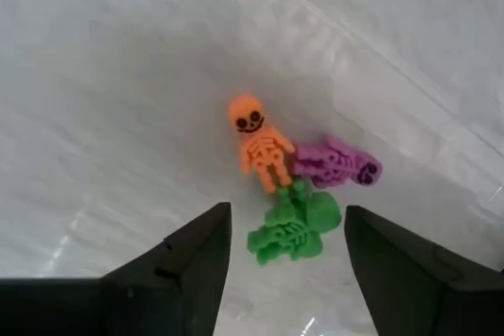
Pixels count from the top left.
**How long is a straight line from the fingertips to the orange skeleton at (260, 140) in centimeters? No need to be exact.**
3 cm.

